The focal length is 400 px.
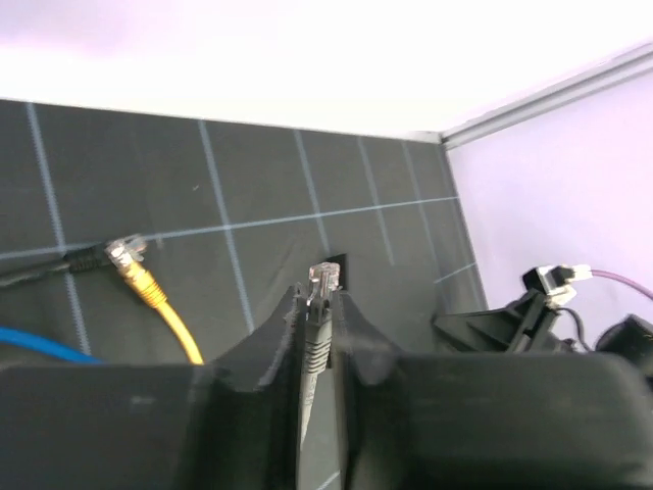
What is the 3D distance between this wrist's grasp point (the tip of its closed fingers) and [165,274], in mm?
148

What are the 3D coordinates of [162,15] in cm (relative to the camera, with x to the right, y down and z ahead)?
(-9.1, -12.8, 21.9)

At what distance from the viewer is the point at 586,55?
1.601 feet

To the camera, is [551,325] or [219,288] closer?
[219,288]

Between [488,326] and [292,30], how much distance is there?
1.155ft

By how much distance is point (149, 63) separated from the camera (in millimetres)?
259

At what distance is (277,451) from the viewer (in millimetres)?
63

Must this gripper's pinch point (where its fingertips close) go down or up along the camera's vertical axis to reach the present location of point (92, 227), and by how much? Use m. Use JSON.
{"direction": "up", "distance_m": 0.030}

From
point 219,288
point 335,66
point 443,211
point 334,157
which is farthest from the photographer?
point 443,211

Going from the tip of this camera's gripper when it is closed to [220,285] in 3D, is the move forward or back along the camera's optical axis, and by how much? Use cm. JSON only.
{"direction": "forward", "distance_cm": 13.7}

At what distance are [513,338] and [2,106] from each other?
461 mm

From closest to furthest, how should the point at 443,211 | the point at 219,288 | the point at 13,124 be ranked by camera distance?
1. the point at 13,124
2. the point at 219,288
3. the point at 443,211

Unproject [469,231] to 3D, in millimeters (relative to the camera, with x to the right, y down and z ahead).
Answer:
(234, -26, 657)

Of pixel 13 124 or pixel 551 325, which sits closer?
pixel 13 124

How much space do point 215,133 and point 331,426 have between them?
0.257 meters

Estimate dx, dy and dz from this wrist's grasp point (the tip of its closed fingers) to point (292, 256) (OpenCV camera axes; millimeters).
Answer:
(-27, -10, 194)

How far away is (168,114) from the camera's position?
0.284 meters

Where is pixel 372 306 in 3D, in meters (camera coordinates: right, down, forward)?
(0.046, 0.061, 0.410)

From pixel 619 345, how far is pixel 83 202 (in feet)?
1.600

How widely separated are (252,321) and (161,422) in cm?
27.5

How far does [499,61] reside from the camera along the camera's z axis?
1.401ft

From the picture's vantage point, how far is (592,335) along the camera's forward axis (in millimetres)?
614

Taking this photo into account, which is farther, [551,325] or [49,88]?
[551,325]

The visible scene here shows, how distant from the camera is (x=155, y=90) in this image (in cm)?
27.7

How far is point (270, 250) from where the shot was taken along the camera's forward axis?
32.8 centimetres

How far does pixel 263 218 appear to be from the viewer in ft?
1.080

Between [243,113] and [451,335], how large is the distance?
318 mm
